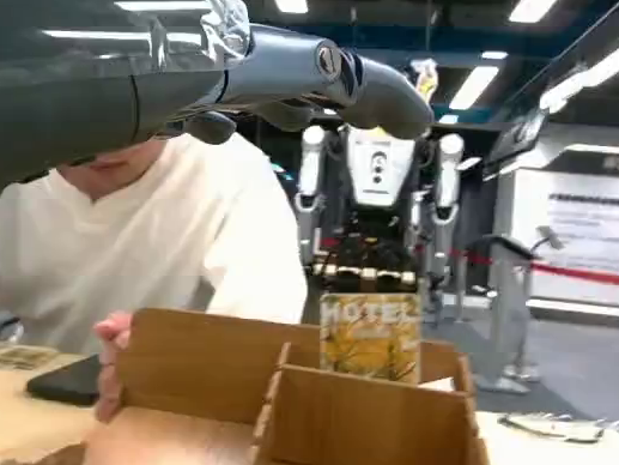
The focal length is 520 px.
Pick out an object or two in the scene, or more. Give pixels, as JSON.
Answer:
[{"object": "box", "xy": [359, 435]}]

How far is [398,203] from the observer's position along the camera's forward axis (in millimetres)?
2121

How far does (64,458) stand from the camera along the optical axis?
0.804 feet

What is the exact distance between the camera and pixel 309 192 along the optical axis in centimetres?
218.9

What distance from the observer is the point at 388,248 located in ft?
7.267

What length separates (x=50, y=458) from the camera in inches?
9.19

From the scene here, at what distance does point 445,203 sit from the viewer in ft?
7.000

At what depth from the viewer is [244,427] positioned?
300 millimetres

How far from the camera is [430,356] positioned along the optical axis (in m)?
0.294
